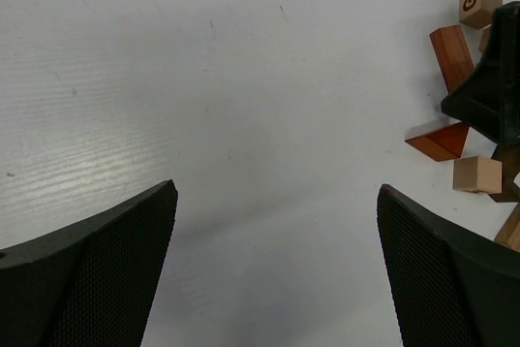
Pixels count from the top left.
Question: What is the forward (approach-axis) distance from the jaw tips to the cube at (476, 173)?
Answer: About 11.6 cm.

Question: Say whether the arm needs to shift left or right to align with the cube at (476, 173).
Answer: I'm going with right.

